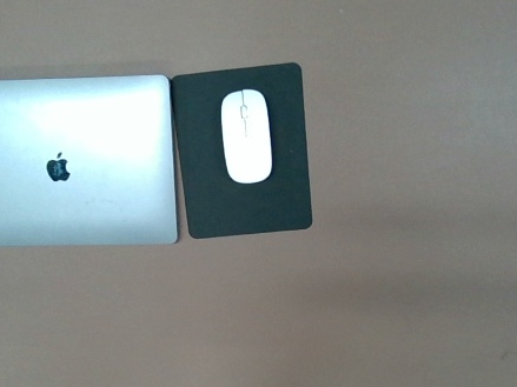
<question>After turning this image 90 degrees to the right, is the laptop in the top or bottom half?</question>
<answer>top</answer>
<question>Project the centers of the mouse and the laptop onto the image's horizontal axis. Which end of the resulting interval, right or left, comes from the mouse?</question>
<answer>right</answer>
